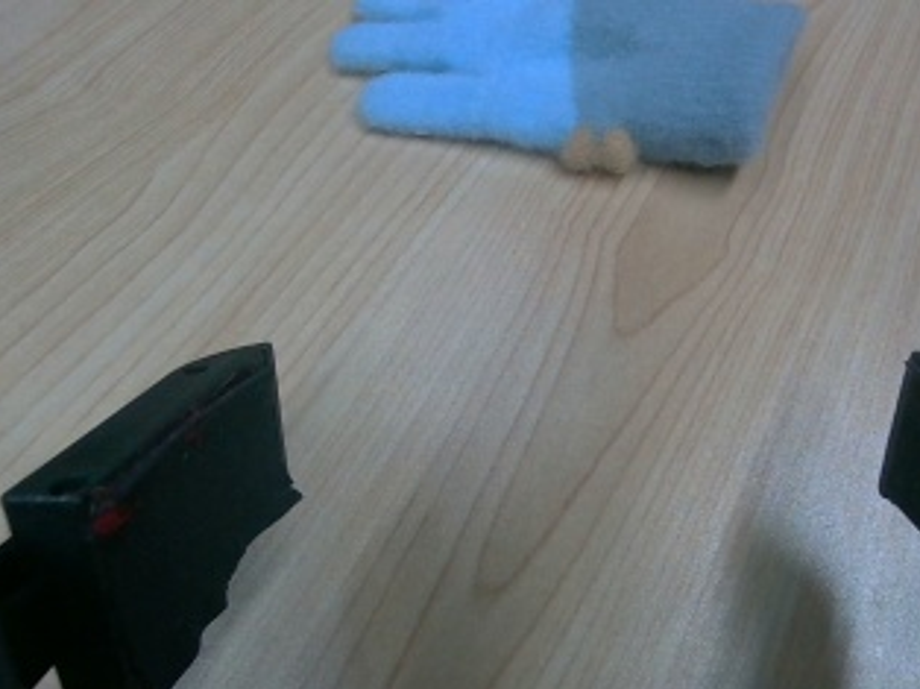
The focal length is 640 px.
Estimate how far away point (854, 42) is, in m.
0.186
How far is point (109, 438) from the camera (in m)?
0.065
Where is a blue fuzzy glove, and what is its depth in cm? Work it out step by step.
Location: (599, 80)
Opposite edges: (370, 85), (777, 85)
Size in pixels = 777 - 370 = 407 px
Real size ≈ 10.6 cm
Depth = focal length * real size / size in pixels = 640 * 10.6 / 407 = 16.7 cm
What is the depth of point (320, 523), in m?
0.115
